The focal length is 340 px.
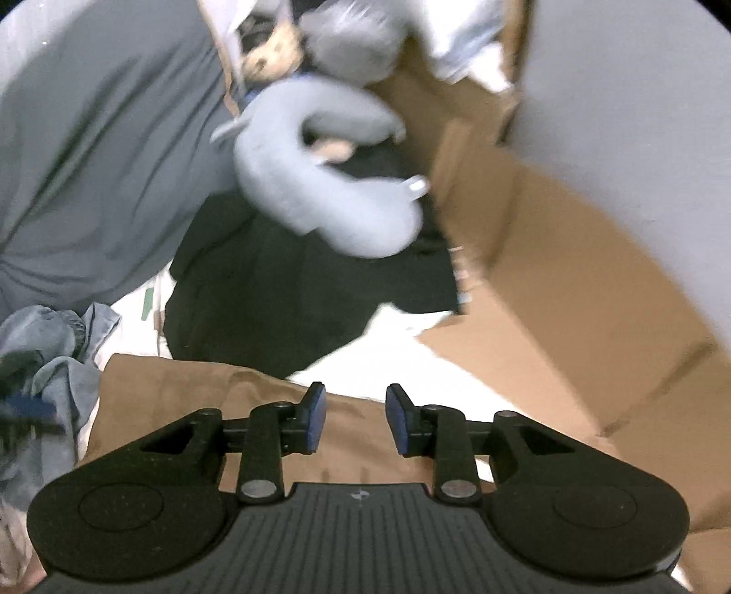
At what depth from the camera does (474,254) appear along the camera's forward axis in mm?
481

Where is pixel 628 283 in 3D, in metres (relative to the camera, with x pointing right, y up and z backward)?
(0.271, 0.034, -0.266)

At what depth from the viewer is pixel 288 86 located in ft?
1.266

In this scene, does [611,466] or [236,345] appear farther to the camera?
[236,345]

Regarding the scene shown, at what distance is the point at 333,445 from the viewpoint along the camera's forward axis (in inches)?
12.81

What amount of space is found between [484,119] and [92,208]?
53.2cm

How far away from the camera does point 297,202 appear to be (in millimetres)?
348

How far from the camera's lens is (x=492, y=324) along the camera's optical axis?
45.5 centimetres

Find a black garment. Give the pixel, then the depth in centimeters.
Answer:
(283, 292), 36.0 centimeters

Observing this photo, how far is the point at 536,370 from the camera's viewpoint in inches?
16.21

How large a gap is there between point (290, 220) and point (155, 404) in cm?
26.7

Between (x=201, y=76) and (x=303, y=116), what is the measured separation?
16.5 centimetres

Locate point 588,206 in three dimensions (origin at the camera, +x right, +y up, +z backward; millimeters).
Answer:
(231, 113, -278)

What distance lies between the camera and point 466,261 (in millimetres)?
503

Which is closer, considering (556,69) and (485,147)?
(556,69)

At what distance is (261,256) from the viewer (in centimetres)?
36.3

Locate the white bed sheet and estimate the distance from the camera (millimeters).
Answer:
(365, 352), 379 millimeters

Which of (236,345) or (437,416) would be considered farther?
(236,345)

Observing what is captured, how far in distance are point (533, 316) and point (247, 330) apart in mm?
365
